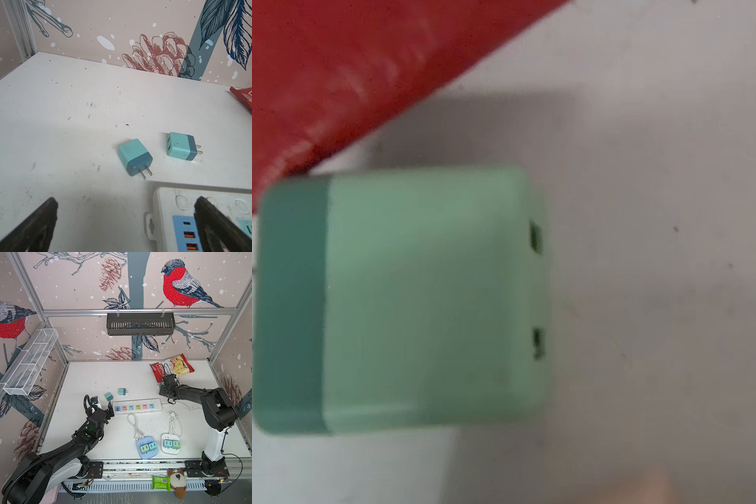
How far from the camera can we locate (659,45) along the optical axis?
110mm

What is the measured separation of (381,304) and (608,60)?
0.07m

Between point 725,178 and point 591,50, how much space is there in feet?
0.13

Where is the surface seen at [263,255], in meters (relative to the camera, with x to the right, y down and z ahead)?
(-0.039, 0.000, 0.101)

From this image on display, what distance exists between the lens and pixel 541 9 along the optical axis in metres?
0.10

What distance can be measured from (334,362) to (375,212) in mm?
23

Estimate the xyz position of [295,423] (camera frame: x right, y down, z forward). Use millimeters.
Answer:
(-32, 26, 95)

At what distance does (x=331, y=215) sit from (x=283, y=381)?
0.03 metres

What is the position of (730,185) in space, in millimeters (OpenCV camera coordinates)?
(47, -13, 102)

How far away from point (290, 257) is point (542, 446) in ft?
0.18

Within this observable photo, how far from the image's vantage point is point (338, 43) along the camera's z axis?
10.4 centimetres

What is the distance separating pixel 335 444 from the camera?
119 millimetres

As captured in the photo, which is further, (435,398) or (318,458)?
(318,458)

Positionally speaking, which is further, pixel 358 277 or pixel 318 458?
pixel 318 458

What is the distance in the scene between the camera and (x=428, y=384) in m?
0.09

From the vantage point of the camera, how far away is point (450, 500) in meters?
0.11

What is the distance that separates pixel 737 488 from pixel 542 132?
78mm

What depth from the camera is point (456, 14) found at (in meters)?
0.10

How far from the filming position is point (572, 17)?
0.381 ft

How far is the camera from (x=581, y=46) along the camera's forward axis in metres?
0.12
